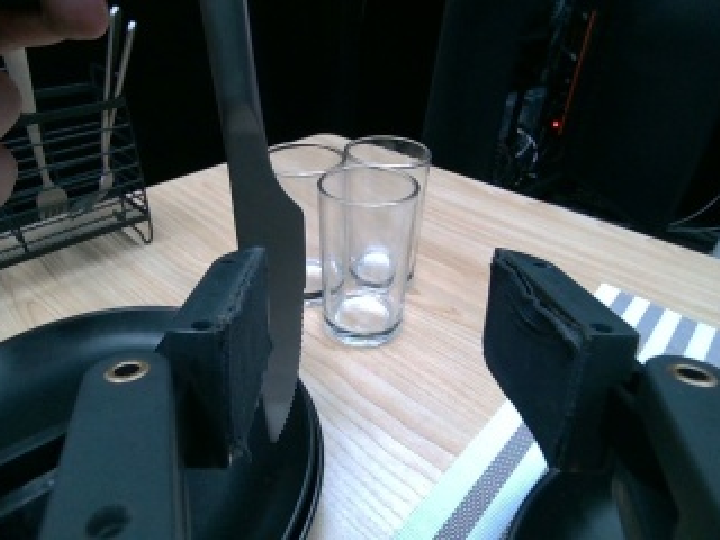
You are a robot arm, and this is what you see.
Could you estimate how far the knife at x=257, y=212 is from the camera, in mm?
149 millimetres

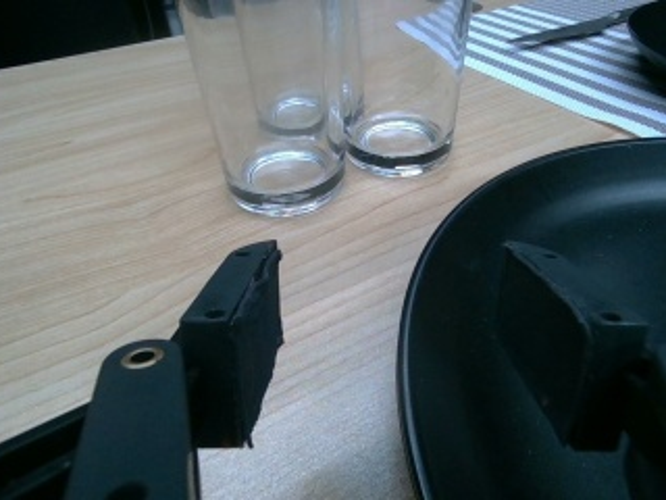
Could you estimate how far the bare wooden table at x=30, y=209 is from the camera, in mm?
225 millimetres

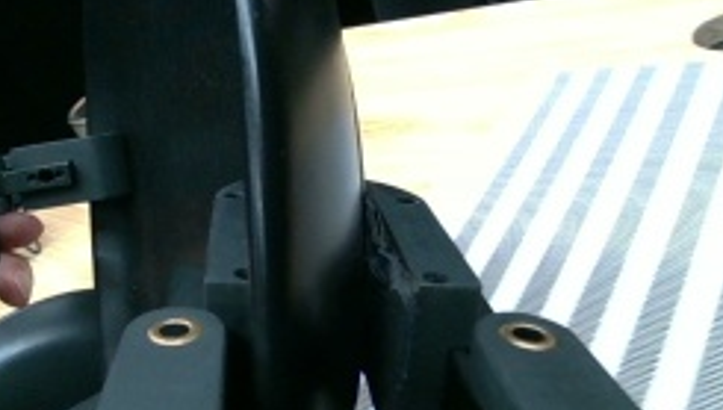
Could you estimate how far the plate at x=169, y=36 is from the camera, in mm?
185 millimetres

